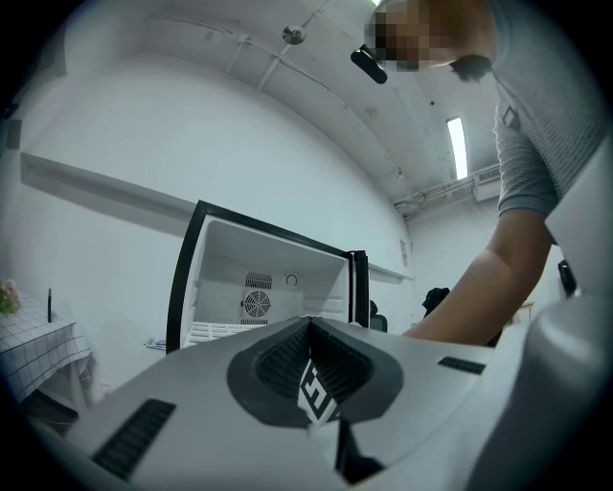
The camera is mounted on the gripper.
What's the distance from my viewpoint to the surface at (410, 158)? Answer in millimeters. 2069 millimeters.
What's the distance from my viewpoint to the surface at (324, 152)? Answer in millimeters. 1605 millimeters.
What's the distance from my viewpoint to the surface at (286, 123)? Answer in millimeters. 1310 millimeters.
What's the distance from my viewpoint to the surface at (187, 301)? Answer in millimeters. 175 millimeters.
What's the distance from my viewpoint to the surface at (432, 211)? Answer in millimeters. 2855 millimeters.
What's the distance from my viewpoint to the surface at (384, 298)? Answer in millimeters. 1930 millimeters.
